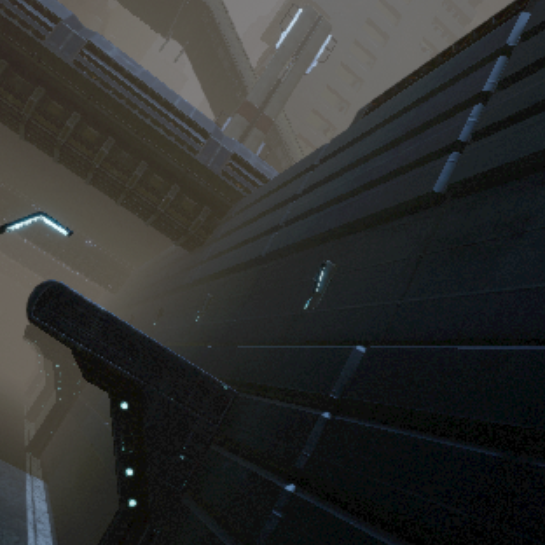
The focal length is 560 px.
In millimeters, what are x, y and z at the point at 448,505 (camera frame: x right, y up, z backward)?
(1364, -1828, -4366)

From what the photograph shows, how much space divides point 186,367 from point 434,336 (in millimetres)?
4256

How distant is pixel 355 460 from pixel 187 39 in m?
38.8

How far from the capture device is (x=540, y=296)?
5257mm

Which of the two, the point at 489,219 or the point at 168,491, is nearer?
the point at 489,219

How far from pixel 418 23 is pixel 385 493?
2451 inches

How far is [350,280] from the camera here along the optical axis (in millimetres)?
8852

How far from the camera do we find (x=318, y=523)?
552cm

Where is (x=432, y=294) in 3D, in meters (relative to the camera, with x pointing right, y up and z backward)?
(1.88, -0.27, -6.73)

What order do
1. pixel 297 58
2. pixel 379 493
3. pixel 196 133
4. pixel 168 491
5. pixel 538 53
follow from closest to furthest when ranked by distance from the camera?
pixel 379 493 → pixel 538 53 → pixel 168 491 → pixel 196 133 → pixel 297 58

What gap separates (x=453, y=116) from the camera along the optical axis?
9.06 m

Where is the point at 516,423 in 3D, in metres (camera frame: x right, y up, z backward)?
(1.85, -1.16, -4.32)

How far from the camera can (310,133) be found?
52.2 m

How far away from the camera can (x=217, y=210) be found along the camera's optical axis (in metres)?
20.3

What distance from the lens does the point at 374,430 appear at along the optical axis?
5.69 metres

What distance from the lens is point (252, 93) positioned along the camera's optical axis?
110 ft

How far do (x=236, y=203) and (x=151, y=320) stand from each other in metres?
5.97

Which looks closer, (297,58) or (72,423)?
(72,423)

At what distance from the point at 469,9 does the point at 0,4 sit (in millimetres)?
57121

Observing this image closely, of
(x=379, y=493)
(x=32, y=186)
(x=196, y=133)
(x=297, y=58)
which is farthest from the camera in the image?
(x=297, y=58)

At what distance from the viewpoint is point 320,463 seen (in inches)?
241

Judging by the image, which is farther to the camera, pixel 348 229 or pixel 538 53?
pixel 348 229

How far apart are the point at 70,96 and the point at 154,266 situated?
41.1ft
